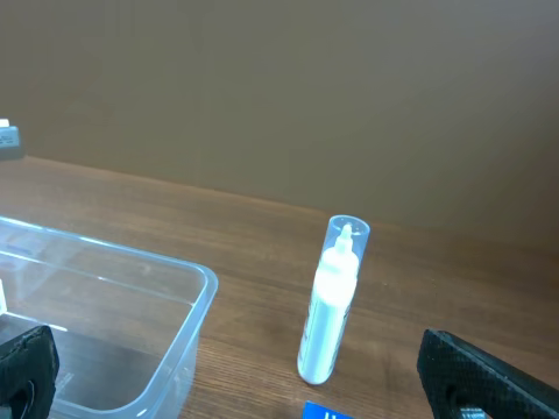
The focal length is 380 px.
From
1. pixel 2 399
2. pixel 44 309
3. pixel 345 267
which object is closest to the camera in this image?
pixel 2 399

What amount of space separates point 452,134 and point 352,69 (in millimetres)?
166

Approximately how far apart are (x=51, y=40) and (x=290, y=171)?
1.426ft

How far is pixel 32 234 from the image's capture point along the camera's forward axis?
0.902ft

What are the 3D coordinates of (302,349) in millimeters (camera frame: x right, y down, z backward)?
(17, 112, -305)

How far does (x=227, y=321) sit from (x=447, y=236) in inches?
15.59

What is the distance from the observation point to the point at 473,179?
564mm

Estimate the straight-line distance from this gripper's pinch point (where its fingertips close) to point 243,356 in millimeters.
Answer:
250

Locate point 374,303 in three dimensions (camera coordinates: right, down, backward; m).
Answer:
(0.103, 0.103, -0.424)

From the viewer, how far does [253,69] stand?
54.2cm

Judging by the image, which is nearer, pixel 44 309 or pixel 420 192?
pixel 44 309

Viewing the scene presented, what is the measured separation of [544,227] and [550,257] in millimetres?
47

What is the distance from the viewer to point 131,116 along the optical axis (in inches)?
23.79

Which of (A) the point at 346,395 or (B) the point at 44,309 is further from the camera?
(B) the point at 44,309

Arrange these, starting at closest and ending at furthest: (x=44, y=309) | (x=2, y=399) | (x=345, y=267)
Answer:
1. (x=2, y=399)
2. (x=345, y=267)
3. (x=44, y=309)

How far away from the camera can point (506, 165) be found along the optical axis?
549 mm

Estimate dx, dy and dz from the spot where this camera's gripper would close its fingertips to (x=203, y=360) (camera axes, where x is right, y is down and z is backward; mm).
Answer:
(-57, 93, -220)

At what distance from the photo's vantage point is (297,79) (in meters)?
0.539

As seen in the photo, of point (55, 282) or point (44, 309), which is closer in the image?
point (55, 282)

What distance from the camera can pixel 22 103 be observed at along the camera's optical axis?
0.625 meters

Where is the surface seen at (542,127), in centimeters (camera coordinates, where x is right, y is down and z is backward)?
(34.2, -10.7, -52.0)

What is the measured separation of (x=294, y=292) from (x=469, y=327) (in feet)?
0.611

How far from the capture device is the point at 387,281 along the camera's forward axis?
0.467 metres

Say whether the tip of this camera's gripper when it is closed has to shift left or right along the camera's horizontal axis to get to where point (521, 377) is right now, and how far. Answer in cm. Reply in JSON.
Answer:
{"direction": "right", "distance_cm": 5.2}

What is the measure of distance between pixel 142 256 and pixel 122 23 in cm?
43.7

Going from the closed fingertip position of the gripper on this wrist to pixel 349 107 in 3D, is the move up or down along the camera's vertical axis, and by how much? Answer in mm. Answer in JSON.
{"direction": "up", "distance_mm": 179}

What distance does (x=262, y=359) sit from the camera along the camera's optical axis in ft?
1.074
